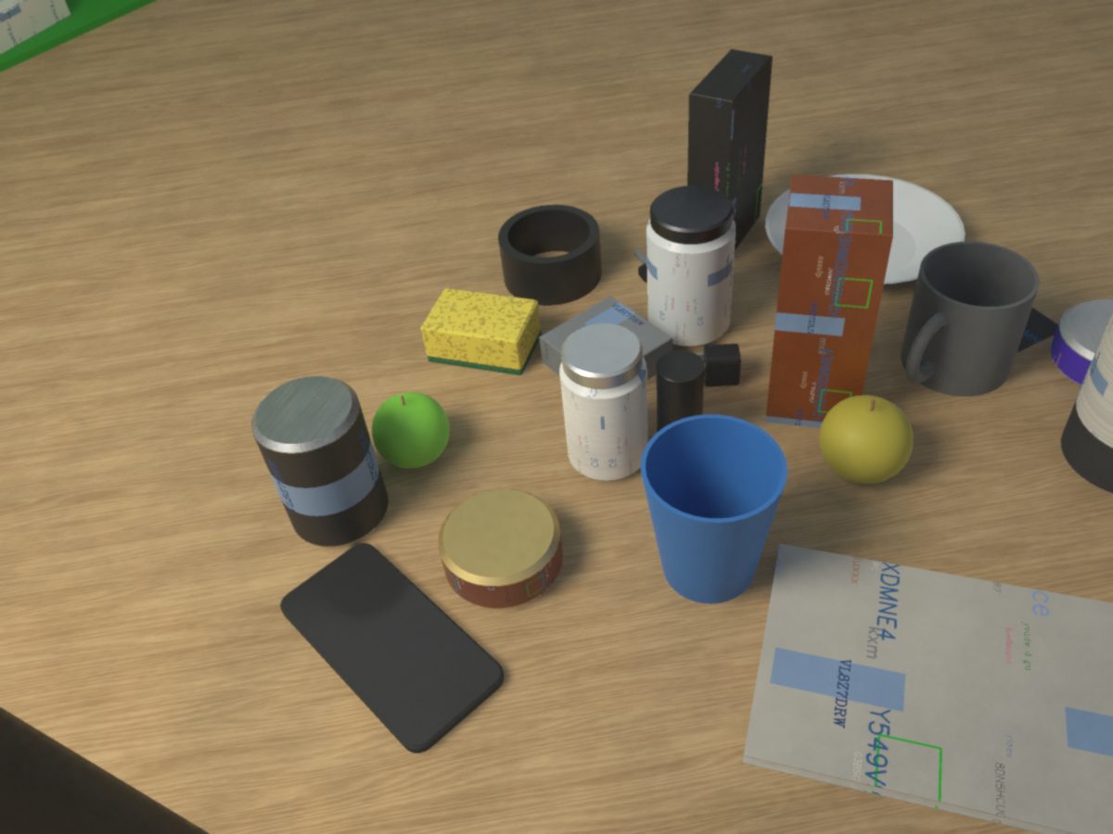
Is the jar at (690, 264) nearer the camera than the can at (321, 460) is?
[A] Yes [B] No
[B]
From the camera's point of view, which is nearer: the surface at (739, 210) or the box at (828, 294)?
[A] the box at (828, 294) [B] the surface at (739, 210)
[A]
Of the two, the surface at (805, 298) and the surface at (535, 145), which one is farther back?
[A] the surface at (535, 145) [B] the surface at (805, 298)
[A]
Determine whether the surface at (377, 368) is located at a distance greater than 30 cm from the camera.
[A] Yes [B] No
[A]
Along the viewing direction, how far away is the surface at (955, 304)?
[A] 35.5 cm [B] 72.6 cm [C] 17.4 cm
[B]
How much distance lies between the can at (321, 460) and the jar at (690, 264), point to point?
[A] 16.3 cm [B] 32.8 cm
[B]
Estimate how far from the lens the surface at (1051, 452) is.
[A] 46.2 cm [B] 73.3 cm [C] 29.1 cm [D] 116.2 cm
[B]
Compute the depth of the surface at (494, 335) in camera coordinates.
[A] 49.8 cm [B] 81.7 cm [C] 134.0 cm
[B]
